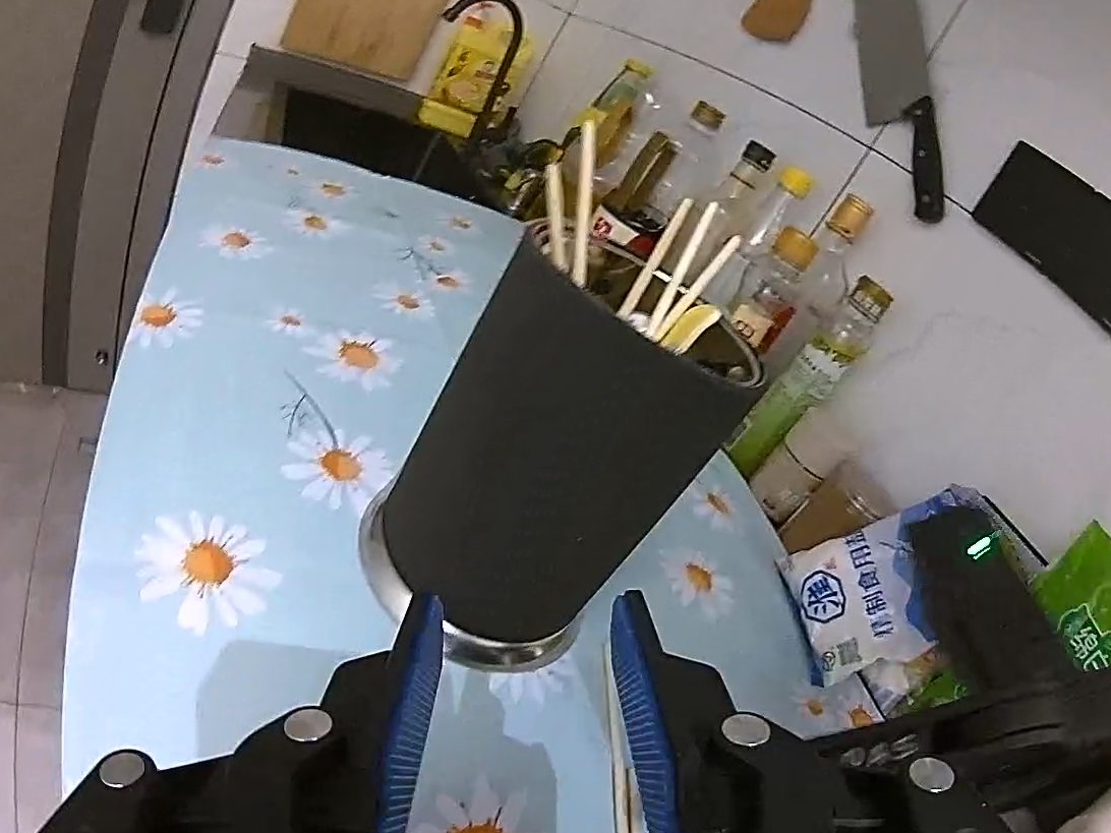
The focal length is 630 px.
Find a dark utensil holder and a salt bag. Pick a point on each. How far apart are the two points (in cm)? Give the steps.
Dark utensil holder: at (558, 436), depth ≈ 20.7 cm
Salt bag: at (863, 599), depth ≈ 39.6 cm
Gap across the image ≈ 25.2 cm
Depth gap = 39.6 - 20.7 = 18.9 cm
Straight-line distance = sqrt(gap across the image^2 + depth gap^2) = sqrt(25.2^2 + 18.9^2) = 31.5 cm
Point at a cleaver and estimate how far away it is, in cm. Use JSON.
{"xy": [898, 80], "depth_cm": 44.6}
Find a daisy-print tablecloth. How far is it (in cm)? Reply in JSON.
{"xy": [223, 406], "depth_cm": 30.5}
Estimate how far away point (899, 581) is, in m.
0.39
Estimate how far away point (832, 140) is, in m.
0.53
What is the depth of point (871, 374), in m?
0.49
